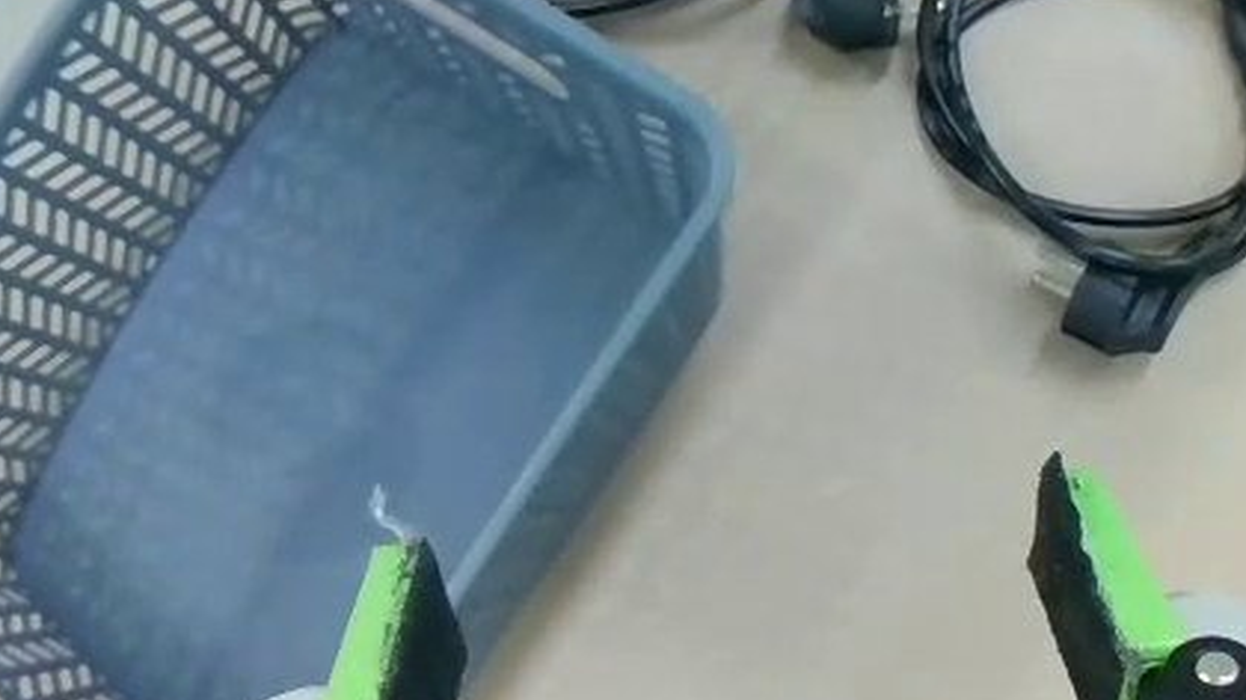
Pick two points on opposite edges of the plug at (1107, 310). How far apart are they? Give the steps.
Real span ≈ 2.7 cm
Endpoints: (1100, 350), (1115, 271)
Apparent span = √((1115 - 1100)² + (350 - 271)²) = 80 px
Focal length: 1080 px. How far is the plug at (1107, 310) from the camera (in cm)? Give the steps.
Depth = focal length × real span / apparent span = 1080 × 2.7 / 80 = 36.5 cm
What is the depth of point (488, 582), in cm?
26.8
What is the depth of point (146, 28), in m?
0.33
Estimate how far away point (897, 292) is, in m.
0.38
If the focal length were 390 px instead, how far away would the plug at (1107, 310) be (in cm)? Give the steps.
Depth = focal length × real span / apparent span = 390 × 2.7 / 80 = 13.2 cm
